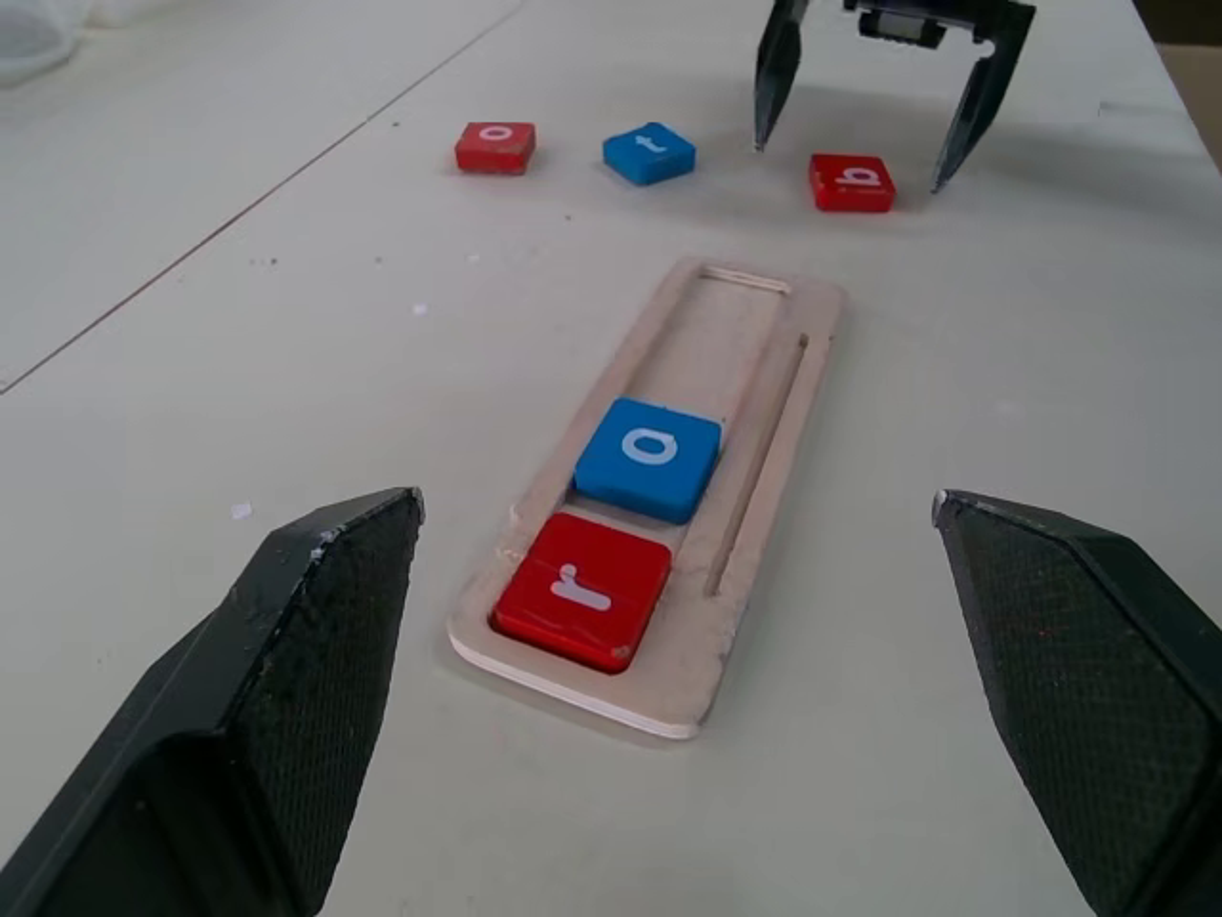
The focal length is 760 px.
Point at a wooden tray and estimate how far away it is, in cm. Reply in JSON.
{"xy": [728, 344], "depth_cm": 24.3}
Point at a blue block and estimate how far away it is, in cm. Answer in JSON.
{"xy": [646, 463], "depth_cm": 19.6}
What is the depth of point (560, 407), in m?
0.226
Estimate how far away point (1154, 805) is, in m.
0.063
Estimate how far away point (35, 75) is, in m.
0.405
